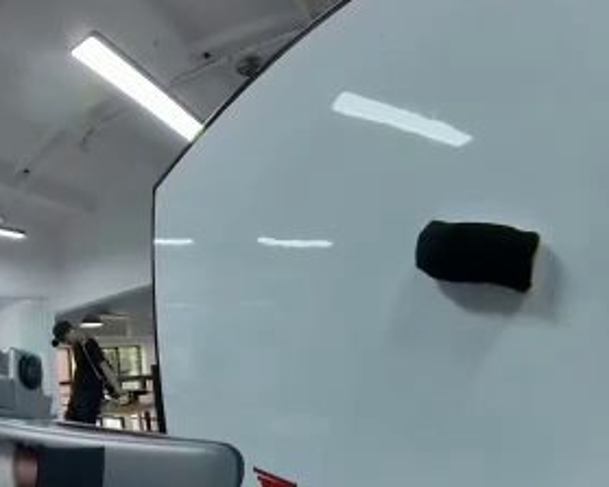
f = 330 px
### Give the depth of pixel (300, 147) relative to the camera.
It's roughly 56cm from the lens.

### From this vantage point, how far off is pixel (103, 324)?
That's 484cm.

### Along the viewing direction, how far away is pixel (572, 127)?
The depth is 27cm.

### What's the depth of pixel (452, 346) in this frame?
It's about 31cm away.

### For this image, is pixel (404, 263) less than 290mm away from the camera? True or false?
False.

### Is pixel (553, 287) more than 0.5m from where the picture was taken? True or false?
False.

